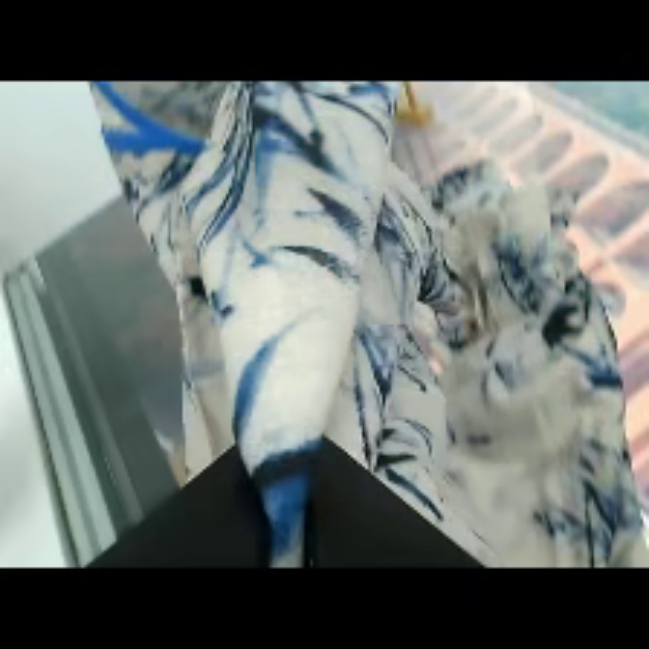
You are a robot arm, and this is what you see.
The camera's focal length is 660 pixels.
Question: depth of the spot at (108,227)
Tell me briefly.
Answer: It's about 98.3cm away.

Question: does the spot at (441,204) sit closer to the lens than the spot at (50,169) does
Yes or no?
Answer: Yes.

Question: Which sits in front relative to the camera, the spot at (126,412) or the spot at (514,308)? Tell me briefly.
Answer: The spot at (514,308) is in front.

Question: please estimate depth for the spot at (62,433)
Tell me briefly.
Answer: 67.9cm from the camera.

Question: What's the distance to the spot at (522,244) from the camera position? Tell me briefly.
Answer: I'd estimate 47.5cm.

